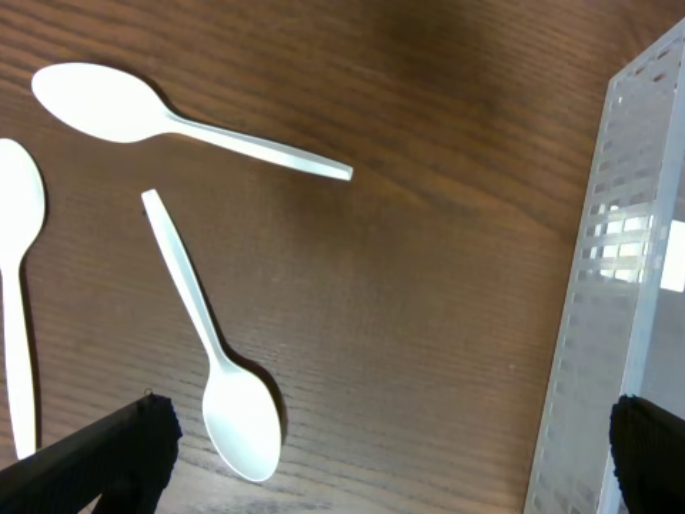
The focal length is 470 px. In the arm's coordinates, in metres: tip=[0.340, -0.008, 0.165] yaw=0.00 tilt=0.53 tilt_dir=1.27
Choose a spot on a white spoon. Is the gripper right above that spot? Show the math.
White spoon: pixel (6, 197)
Spot straight below the gripper: (334, 331)
Error right in the picture ≈ -0.176 m
Error up in the picture ≈ 0.073 m
Picture right, in the arm's axes = (cos(yaw), sin(yaw)) = (cos(0.00), sin(0.00)) = (1.000, 0.000)
Picture up, in the arm's axes = (-sin(yaw), cos(yaw)) = (0.000, 1.000)
Move = error right × picture right + error up × picture up = -0.176 × (1.000, 0.000) + 0.073 × (0.000, 1.000) = (-0.176, 0.073) m
Goal = tip + move = (0.340, -0.008) + (-0.176, 0.073) = (0.164, 0.065) m
Length of the move = √((-0.176)² + 0.073²) = 0.191 m
Lined up (within 0.02 m)? 0.191 ≥ 0.02, so no
